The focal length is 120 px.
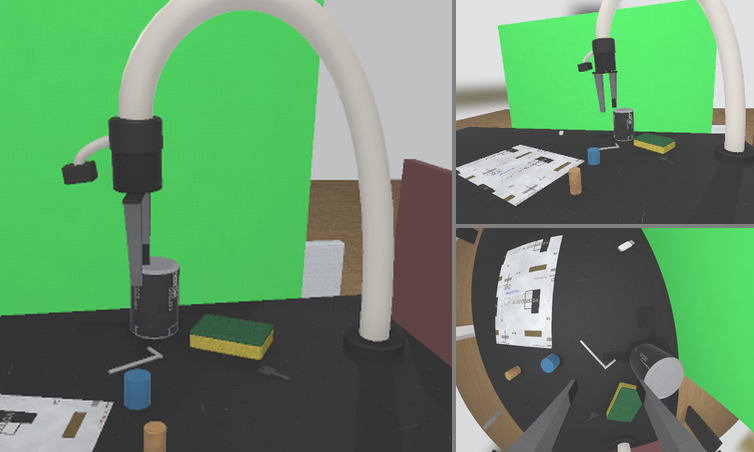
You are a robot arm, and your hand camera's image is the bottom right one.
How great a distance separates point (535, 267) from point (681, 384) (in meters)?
1.433

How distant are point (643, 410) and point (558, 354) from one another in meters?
0.283

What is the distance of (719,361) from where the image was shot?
35.7 cm

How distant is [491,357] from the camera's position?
0.259 metres

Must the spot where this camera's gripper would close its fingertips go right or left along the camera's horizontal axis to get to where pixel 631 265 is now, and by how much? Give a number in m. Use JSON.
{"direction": "right", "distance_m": 0.058}

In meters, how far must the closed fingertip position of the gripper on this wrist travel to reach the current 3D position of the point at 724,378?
0.596

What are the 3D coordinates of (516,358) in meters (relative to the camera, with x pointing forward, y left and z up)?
(0.259, 0.248, -0.051)

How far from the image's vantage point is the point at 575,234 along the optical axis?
0.205 meters

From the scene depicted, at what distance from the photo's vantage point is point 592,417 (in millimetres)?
287

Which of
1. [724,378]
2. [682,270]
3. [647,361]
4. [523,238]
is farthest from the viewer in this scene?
[682,270]

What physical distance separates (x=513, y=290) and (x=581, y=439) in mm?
529

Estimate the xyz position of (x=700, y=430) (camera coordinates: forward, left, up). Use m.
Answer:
(0.738, -1.100, -1.035)

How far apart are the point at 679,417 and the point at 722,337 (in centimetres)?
142.5

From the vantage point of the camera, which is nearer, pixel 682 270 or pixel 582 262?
pixel 582 262

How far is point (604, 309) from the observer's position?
0.792ft

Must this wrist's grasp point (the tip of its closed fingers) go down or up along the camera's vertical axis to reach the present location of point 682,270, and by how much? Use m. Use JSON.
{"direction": "up", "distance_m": 0.424}

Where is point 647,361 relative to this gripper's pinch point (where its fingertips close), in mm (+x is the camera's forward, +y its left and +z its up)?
(37, -63, 22)

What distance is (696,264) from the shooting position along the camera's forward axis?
1.102 feet

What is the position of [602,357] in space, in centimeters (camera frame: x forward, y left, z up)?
(25.9, 0.5, -3.9)

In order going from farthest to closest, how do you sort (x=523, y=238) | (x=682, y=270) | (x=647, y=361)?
(x=682, y=270) > (x=523, y=238) > (x=647, y=361)

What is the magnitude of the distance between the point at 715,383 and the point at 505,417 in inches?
99.06

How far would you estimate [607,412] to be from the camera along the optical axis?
27.4cm

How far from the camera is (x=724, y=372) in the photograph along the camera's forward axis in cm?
32.2

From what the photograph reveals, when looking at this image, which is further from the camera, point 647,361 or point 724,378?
point 724,378

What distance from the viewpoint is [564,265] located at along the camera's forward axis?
0.729 ft

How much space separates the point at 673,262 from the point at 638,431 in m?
0.833

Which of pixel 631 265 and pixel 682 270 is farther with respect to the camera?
pixel 682 270
